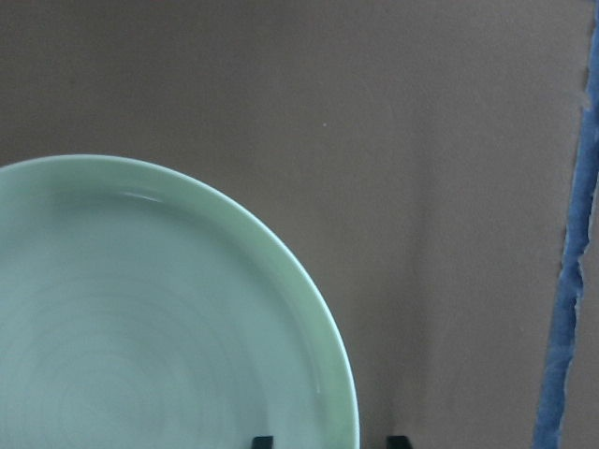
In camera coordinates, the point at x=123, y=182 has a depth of 0.160 m.
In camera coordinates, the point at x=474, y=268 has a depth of 0.165 m.
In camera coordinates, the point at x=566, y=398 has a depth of 0.162 m.
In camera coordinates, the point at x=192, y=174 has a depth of 0.170 m.
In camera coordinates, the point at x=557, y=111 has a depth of 0.167 m.
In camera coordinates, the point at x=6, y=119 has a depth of 0.173 m.
